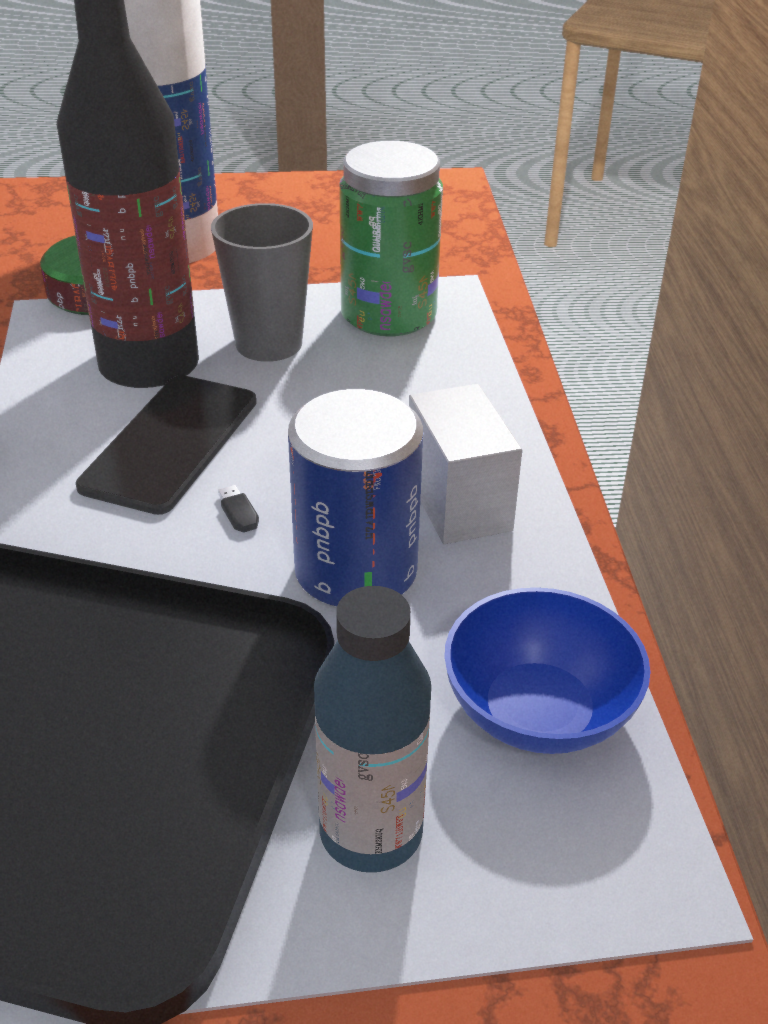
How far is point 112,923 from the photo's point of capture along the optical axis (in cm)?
51.2

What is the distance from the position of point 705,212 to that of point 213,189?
1.606ft

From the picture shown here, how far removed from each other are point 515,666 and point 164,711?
191mm

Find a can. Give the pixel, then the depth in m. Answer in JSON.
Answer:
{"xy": [355, 493], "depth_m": 0.610}

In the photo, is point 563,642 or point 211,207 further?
point 211,207

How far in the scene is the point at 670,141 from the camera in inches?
116.75

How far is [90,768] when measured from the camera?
1.894 ft

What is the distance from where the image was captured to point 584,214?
2628 mm

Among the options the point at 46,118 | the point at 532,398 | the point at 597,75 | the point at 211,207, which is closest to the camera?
the point at 532,398

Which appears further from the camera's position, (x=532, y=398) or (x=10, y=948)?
(x=532, y=398)

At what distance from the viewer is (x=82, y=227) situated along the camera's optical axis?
2.544 ft

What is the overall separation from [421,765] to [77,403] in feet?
1.458

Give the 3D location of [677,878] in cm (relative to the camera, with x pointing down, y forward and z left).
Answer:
(17.1, 53.7, -13.7)

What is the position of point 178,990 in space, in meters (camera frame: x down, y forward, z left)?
(0.198, 0.475, 0.085)

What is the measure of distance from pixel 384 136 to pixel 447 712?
2588mm

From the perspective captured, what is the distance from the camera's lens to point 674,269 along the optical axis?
123.8 centimetres

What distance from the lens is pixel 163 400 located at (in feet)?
2.689

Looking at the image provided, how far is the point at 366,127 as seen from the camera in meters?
3.011

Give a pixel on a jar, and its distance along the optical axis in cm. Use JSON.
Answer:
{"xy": [390, 237], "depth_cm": 84.6}
